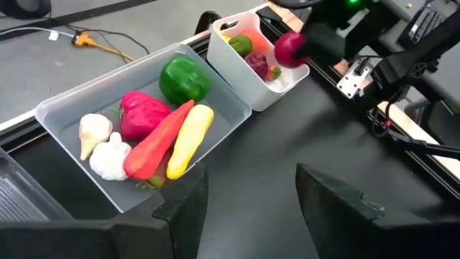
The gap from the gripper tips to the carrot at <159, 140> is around 9 inches.
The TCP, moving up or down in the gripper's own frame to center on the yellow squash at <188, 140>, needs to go 3 inches down.
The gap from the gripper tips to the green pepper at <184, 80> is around 12 inches.
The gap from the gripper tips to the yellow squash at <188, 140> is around 9 inches.
